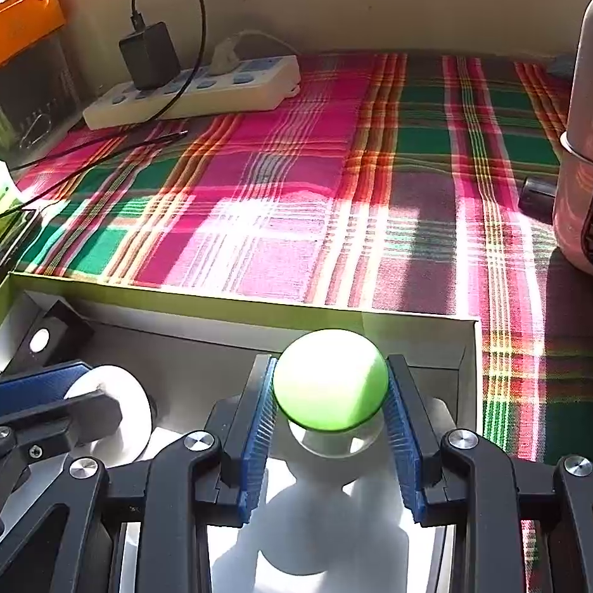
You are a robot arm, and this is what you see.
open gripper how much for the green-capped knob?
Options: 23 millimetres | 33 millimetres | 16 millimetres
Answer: 33 millimetres
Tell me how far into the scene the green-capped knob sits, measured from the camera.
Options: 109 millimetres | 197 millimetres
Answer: 109 millimetres
